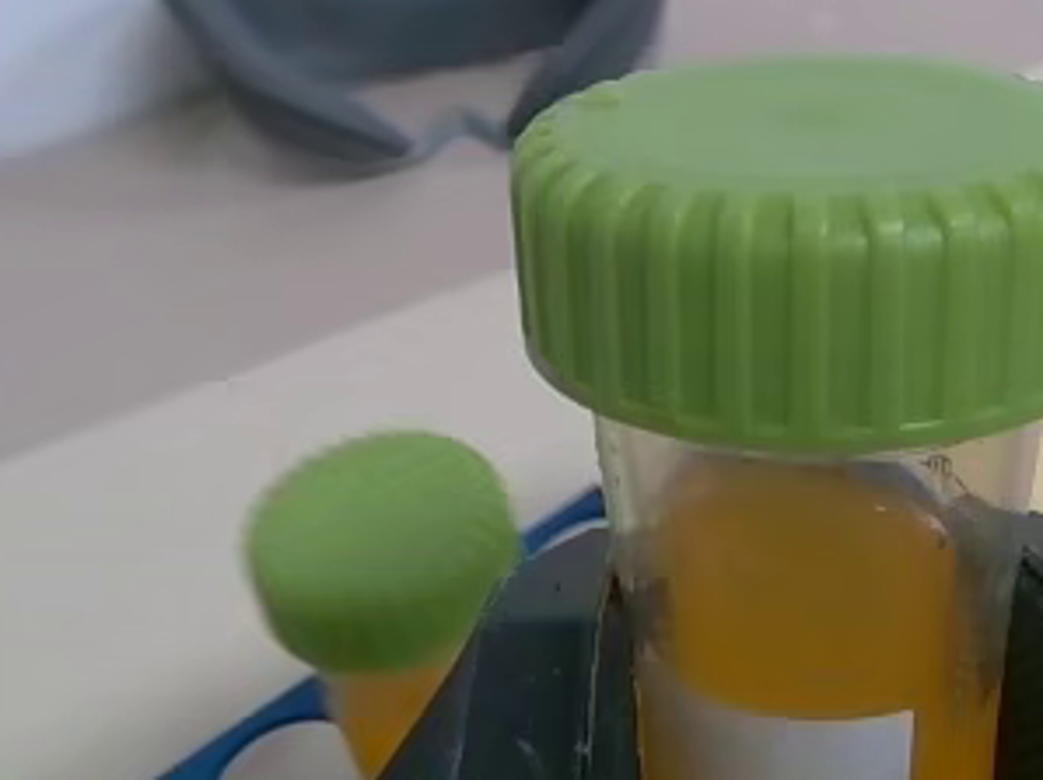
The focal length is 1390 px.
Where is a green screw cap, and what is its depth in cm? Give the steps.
Location: (383, 543)
Edge pixels: (257, 595), (512, 510)
Size in the image = sqrt((512 - 257)**2 + (595 - 510)**2) = 269 px
Real size ~ 3.5 cm
Depth = focal length * real size / size in the image = 1390 * 3.5 / 269 = 18.1 cm
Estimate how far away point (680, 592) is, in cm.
8.0
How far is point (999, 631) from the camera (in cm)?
8.3
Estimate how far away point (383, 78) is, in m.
0.535
